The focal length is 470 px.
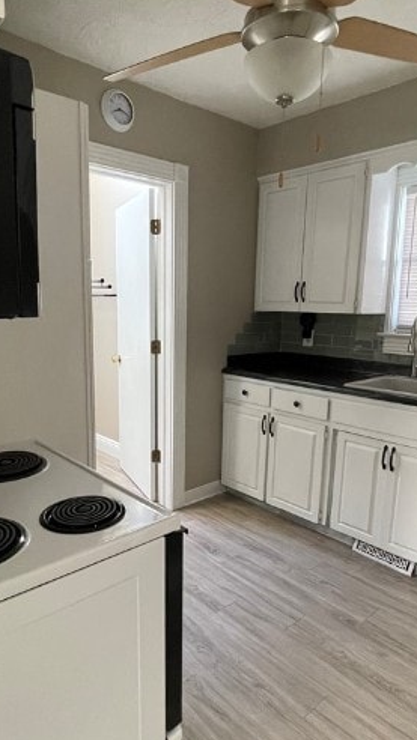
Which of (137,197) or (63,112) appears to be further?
(137,197)

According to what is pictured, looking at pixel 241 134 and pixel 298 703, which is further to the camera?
pixel 241 134

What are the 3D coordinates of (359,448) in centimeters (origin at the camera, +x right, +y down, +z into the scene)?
(82, 44, 263)

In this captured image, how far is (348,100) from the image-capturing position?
9.91 feet

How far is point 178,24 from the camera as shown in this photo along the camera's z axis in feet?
7.10

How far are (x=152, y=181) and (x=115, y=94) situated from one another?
0.49 metres

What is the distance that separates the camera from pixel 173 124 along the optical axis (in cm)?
298

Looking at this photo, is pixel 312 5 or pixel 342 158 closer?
pixel 312 5

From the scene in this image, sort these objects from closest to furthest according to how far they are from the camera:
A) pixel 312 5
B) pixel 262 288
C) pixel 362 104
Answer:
pixel 312 5, pixel 362 104, pixel 262 288

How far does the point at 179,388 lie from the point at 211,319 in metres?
0.54

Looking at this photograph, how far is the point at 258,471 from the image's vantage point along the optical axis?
3.18m

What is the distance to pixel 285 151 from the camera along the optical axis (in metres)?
3.37

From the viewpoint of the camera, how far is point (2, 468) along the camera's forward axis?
1.23 meters

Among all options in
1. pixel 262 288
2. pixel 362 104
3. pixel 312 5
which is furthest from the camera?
pixel 262 288

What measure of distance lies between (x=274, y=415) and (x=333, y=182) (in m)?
1.48

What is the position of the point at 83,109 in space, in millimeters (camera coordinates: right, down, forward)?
(-433, -891, 1670)

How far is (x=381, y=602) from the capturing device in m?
2.27

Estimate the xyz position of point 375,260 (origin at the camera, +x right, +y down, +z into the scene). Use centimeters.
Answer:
(101, -65, 299)

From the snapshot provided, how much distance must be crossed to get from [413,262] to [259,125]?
1440mm

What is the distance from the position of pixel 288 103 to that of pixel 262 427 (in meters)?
1.98

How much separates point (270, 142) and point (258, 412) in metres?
1.90

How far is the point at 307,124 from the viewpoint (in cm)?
325

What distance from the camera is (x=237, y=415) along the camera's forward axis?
3.32 meters
